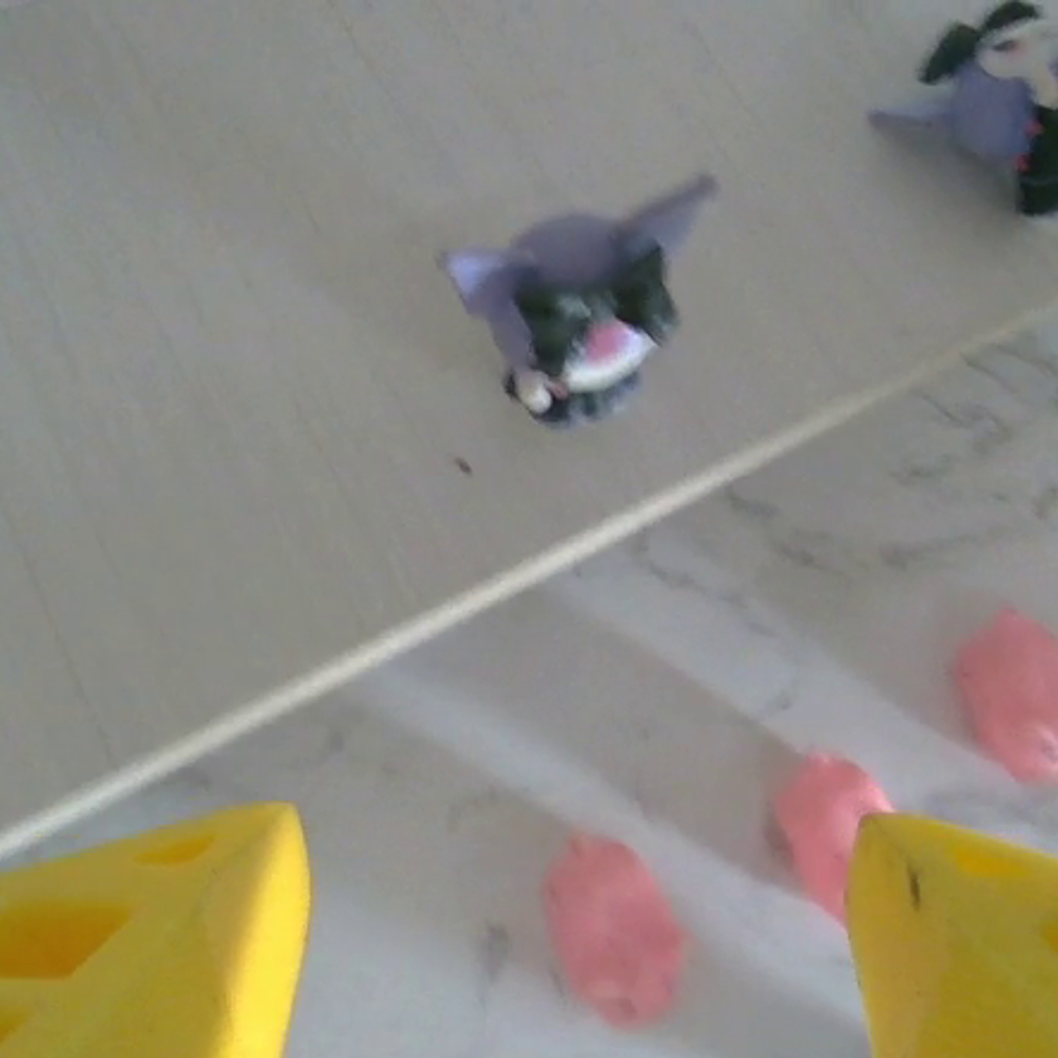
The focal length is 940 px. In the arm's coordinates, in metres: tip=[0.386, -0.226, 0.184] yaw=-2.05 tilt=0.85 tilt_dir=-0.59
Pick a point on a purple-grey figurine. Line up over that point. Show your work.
Purple-grey figurine: pixel (1013, 106)
Where the gripper would land: (503, 872)
Error right in the image ≈ 0.116 m
Error up in the image ≈ 0.183 m
Image right, in the arm's axes = (cos(yaw), sin(yaw)) = (cos(-2.05), sin(-2.05)) = (-0.461, -0.887)
Image up, in the arm's axes = (-sin(yaw), cos(yaw)) = (0.887, -0.461)
Move = error right * image right + error up * image up = 0.116 * (-0.461, -0.887) + 0.183 * (0.887, -0.461) = (0.109, -0.187) m
New position = tip + move = (0.386, -0.226) + (0.109, -0.187) = (0.495, -0.413) m
Length of the move = sqrt(0.109^2 + (-0.187)^2) = 0.216 m
Lined up to begin with (within 0.02 m)? 0.216 >= 0.02, so no
